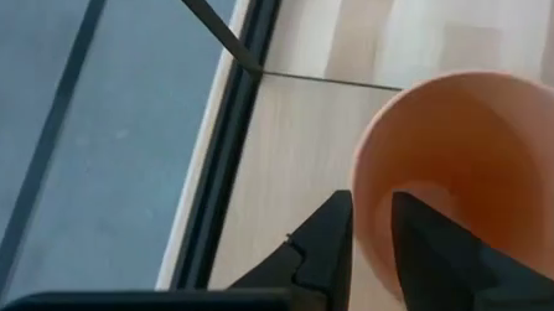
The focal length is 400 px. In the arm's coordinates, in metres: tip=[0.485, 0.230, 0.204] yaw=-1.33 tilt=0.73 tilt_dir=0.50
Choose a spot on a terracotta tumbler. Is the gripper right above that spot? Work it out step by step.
Terracotta tumbler: pixel (479, 141)
Spot straight below the gripper: (411, 254)
Offset right in the image ≈ 0.033 m
Offset up in the image ≈ 0.024 m
Image right, in the arm's axes = (cos(yaw), sin(yaw)) = (cos(-1.33), sin(-1.33)) = (0.238, -0.971)
Image up, in the arm's axes = (-sin(yaw), cos(yaw)) = (0.971, 0.238)
Move = offset right * image right + offset up * image up = 0.033 * (0.238, -0.971) + 0.024 * (0.971, 0.238) = (0.031, -0.026) m
Goal = tip + move = (0.485, 0.230) + (0.031, -0.026) = (0.516, 0.204) m
Length of the move = sqrt(0.031^2 + (-0.026)^2) = 0.040 m
Lined up (within 0.02 m)? 0.040 >= 0.02, so no
